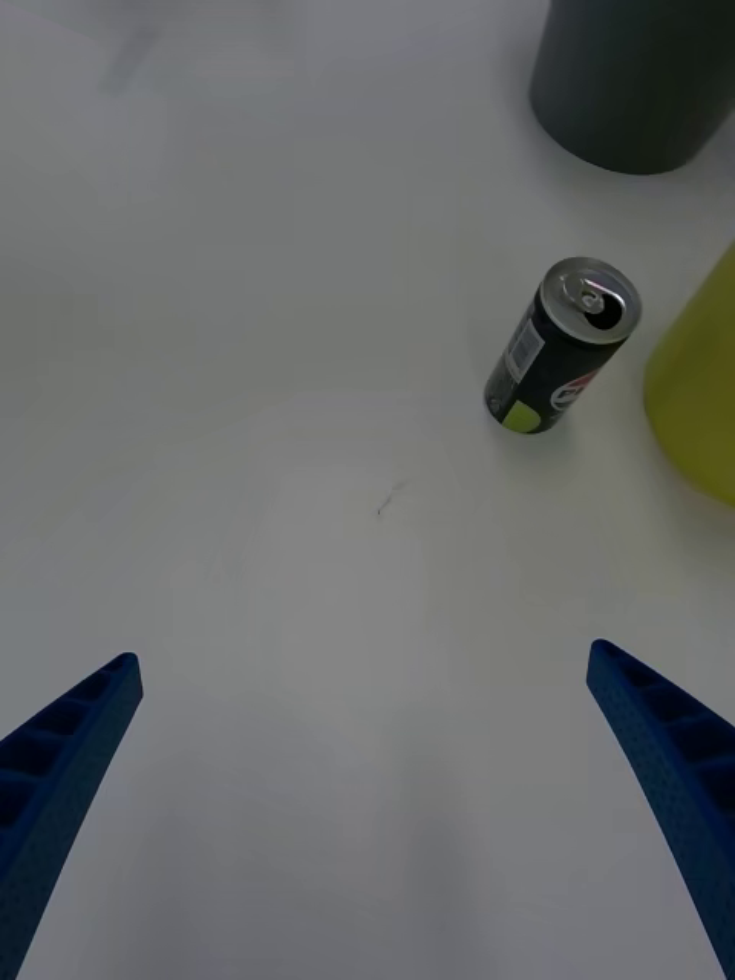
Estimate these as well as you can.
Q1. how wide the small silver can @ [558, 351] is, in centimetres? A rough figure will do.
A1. About 5 cm.

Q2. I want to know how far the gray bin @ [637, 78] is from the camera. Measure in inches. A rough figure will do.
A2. About 16 in.

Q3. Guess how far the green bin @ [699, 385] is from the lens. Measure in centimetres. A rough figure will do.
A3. About 34 cm.

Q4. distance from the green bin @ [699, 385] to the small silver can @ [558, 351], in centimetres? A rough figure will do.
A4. About 10 cm.

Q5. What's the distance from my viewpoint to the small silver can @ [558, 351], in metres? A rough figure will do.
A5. About 0.30 m.

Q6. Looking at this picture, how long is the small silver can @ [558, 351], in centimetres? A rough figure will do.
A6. About 11 cm.

